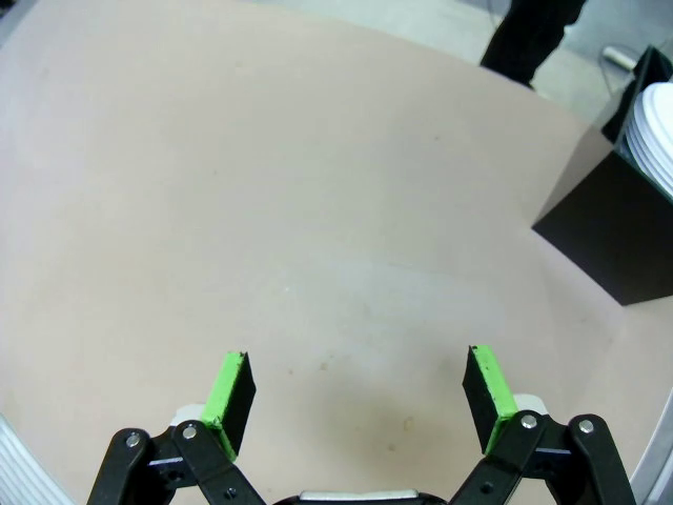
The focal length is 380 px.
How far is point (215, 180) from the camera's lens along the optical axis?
1.086 feet

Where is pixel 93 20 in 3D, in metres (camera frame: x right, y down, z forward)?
(-0.387, -0.380, 0.428)

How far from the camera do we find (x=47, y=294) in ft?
1.118

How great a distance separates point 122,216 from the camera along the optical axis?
341 millimetres

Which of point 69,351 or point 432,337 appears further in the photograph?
point 69,351

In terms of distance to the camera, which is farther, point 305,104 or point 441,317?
point 305,104

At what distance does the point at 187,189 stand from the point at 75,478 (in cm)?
34.1

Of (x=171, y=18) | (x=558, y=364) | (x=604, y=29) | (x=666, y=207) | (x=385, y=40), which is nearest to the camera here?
(x=666, y=207)

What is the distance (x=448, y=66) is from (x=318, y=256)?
21.8cm

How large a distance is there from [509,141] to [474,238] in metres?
0.096

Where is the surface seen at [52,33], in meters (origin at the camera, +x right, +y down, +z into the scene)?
(-0.509, -0.405, 0.451)

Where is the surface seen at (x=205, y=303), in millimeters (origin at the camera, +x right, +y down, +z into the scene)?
(-111, 37, 310)

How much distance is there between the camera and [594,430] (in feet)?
0.250

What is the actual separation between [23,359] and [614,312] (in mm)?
614

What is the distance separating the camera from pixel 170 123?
0.353 m

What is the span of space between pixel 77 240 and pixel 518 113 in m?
0.461

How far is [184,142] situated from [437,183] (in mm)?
243

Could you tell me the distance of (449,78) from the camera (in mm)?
319

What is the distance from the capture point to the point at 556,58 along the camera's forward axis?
1.248 meters

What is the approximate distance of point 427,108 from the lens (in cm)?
31.6

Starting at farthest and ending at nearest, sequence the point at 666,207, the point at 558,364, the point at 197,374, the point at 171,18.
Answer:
1. the point at 171,18
2. the point at 197,374
3. the point at 558,364
4. the point at 666,207

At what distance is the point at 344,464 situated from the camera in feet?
0.884

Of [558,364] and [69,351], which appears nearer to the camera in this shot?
[558,364]
